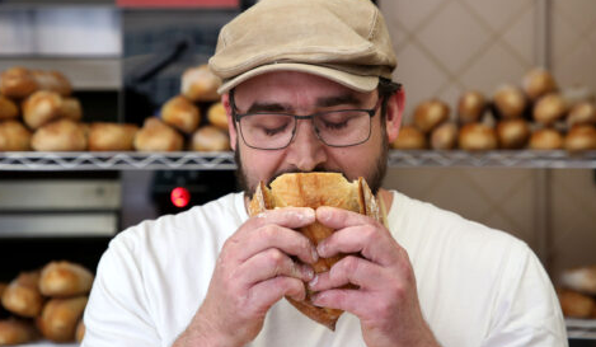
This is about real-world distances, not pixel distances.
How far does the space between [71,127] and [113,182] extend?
1.27 feet

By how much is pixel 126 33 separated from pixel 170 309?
4.61ft

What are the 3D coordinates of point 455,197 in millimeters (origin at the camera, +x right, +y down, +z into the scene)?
(579, 89, 2617)

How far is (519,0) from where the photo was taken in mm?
2607

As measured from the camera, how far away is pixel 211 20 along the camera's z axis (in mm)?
2348

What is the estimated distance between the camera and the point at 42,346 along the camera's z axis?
1980 mm

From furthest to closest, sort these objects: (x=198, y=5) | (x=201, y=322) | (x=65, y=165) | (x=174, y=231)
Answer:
(x=198, y=5) > (x=65, y=165) > (x=174, y=231) > (x=201, y=322)

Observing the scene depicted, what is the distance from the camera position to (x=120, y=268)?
47.3 inches

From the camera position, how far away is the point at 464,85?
2.62 meters

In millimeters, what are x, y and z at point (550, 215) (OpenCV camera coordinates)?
(927, 154, 2611)

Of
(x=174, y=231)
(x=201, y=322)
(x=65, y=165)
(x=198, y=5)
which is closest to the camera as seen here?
(x=201, y=322)

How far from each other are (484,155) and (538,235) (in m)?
0.73

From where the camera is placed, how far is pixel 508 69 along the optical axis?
8.57 ft

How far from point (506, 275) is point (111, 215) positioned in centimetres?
153

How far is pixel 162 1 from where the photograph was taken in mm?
2348

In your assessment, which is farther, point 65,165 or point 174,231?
point 65,165

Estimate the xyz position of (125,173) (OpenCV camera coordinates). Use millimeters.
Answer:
(-556, 0, 2302)

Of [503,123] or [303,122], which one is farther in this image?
[503,123]

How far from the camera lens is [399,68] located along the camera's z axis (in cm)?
259

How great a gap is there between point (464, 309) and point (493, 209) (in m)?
1.52

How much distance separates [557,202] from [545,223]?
86 millimetres

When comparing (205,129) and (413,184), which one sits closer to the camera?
(205,129)

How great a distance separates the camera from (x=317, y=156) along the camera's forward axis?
1.11m
